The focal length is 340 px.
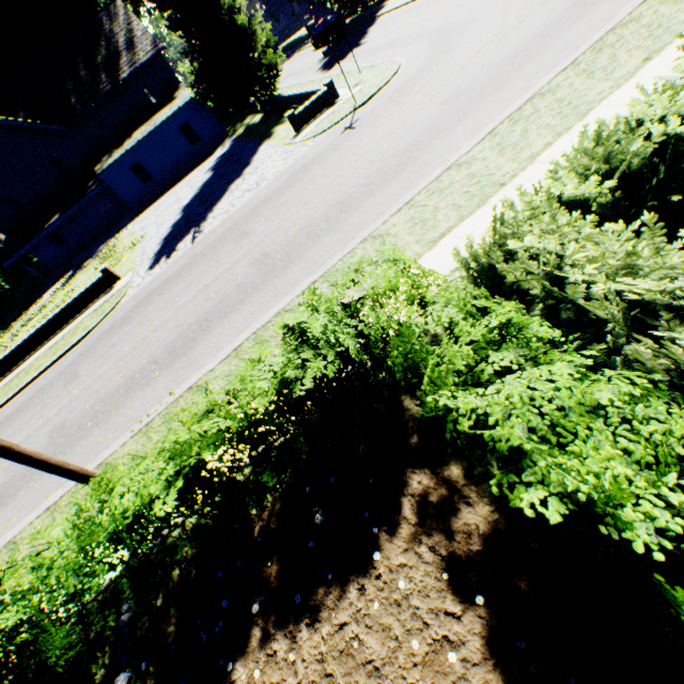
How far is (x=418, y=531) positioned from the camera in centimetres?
395

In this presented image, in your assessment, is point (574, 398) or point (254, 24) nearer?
point (574, 398)

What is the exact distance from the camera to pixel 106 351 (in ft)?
40.7

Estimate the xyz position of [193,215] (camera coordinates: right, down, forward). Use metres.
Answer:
(-7.91, -6.76, 18.27)

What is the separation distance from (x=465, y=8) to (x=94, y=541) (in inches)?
945

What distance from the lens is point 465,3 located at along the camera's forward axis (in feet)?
55.8

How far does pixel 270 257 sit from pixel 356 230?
297cm

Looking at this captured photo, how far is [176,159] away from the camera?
92.5 ft

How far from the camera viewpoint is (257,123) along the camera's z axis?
2591 cm

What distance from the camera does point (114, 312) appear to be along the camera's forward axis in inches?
577

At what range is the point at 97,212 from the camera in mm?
31516

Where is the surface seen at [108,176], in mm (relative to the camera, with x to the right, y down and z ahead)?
(-18276, -12923, 26766)

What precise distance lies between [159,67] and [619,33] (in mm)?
33893

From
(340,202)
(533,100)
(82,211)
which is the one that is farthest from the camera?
(82,211)

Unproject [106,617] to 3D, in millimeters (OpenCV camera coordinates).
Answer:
(-3639, 4250, 5281)

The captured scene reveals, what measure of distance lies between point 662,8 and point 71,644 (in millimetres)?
16474

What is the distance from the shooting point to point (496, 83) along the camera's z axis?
9.97 metres

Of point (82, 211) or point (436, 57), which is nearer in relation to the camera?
point (436, 57)

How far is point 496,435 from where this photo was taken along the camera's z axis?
2.53 metres

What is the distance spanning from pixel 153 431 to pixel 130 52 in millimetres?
35549

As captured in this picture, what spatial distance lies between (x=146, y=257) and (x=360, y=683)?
19409mm

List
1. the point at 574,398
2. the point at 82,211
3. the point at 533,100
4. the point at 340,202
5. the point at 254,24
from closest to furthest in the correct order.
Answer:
1. the point at 574,398
2. the point at 533,100
3. the point at 340,202
4. the point at 254,24
5. the point at 82,211

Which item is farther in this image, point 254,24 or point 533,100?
point 254,24
